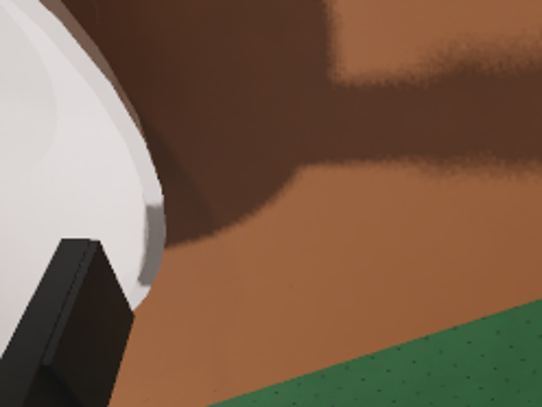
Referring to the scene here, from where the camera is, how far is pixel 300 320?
18.9 cm

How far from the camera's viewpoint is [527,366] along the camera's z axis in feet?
0.676

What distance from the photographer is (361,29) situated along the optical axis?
0.376ft

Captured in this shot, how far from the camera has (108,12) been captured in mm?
118

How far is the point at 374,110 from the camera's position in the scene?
128mm

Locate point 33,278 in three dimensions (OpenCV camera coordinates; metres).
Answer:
(-0.055, 0.018, 0.149)

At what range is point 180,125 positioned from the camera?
13.7 cm

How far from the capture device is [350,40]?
11.7 cm

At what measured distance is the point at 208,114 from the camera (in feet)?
0.439

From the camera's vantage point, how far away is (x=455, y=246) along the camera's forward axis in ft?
0.518
